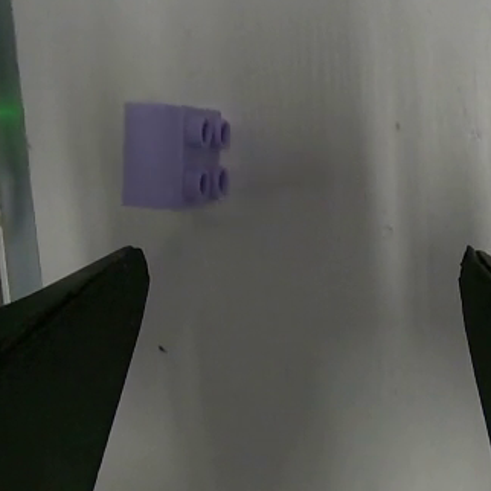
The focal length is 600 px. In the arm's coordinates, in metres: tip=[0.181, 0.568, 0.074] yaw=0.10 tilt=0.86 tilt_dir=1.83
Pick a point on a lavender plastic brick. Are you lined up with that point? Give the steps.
Lavender plastic brick: pixel (173, 142)
Spot straight below the gripper: (338, 240)
Gap right in the image ≈ -0.046 m
Gap up in the image ≈ 0.032 m
Image right, in the arm's axes = (cos(yaw), sin(yaw)) = (cos(0.10), sin(0.10)) = (0.995, 0.100)
Image up, in the arm's axes = (-sin(yaw), cos(yaw)) = (-0.100, 0.995)
Move = gap right * image right + gap up * image up = -0.046 * (0.995, 0.100) + 0.032 * (-0.100, 0.995) = (-0.049, 0.027) m
Goal = tip + move = (0.181, 0.568) + (-0.049, 0.027) = (0.132, 0.595) m
Length of the move = sqrt((-0.049)^2 + 0.027^2) = 0.056 m
Lined up (within 0.02 m)? 0.056 >= 0.02, so no
